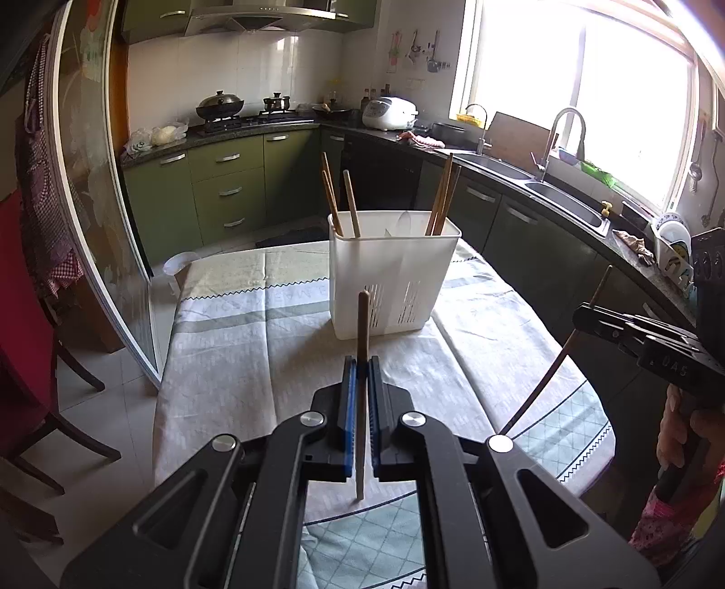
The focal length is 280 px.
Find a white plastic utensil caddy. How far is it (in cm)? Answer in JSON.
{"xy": [401, 271], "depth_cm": 30.8}
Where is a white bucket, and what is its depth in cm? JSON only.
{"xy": [175, 264], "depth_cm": 132.9}
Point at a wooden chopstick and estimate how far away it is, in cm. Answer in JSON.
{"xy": [439, 219], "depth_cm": 32.5}
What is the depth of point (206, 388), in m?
0.291
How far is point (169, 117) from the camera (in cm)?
129.4
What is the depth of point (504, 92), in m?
1.155
